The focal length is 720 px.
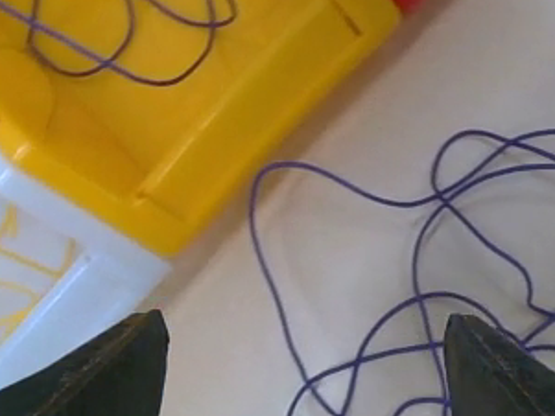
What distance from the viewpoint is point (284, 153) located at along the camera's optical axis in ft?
0.94

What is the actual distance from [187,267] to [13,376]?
7.5 cm

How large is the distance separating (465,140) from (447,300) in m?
0.06

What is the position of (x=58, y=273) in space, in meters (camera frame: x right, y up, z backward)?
(-0.090, -0.027, -0.305)

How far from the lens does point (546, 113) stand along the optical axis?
0.843 feet

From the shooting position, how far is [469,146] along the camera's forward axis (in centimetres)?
26.4

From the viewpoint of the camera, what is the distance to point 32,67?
299 mm

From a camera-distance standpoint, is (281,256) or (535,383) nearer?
(535,383)

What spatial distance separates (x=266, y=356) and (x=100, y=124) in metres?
0.12

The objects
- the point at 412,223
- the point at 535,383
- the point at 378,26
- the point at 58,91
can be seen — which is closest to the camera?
the point at 535,383

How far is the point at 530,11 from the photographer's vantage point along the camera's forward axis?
263 millimetres

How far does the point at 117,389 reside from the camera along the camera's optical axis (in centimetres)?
11.9

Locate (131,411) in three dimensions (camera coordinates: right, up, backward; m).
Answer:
(-0.026, -0.036, -0.127)

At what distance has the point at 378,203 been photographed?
0.27 m

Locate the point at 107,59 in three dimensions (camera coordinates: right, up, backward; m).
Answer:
(-0.069, 0.060, -0.305)

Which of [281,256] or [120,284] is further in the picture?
[281,256]

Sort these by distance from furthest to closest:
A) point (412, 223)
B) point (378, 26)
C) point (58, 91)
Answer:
point (58, 91) > point (412, 223) > point (378, 26)

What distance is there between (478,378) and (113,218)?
0.525 feet

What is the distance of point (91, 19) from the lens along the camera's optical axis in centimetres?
31.3

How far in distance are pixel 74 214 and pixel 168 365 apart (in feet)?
0.27

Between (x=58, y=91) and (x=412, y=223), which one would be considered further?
(x=58, y=91)

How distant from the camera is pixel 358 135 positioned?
0.910ft

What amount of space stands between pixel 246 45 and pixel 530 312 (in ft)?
0.49
